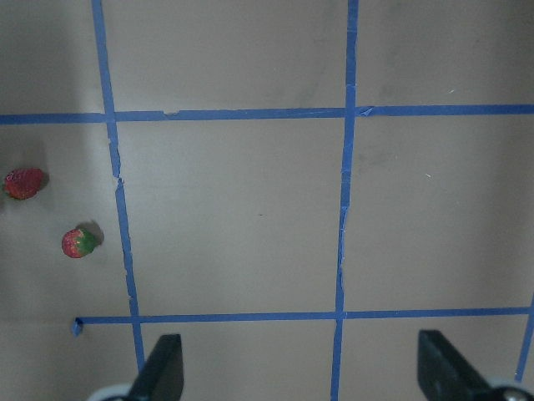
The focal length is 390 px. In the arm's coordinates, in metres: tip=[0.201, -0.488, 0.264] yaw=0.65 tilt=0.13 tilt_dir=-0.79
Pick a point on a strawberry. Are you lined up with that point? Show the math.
Strawberry: at (22, 181)
Going straight down, the gripper lands at: (277, 199)
Offset right in the image ≈ -0.254 m
Offset up in the image ≈ 0.030 m
Image right, in the arm's axes = (cos(yaw), sin(yaw)) = (cos(0.65), sin(0.65)) = (0.796, 0.605)
Image up, in the arm's axes = (-sin(yaw), cos(yaw)) = (-0.605, 0.796)
Move = offset right · image right + offset up · image up = -0.254 · (0.796, 0.605) + 0.030 · (-0.605, 0.796) = (-0.220, -0.130) m
New position = tip + move = (0.201, -0.488) + (-0.220, -0.130) = (-0.019, -0.618) m
Length of the move = √((-0.220)² + (-0.130)²) = 0.256 m
Lined up (within 0.02 m)? 0.256 ≥ 0.02, so no
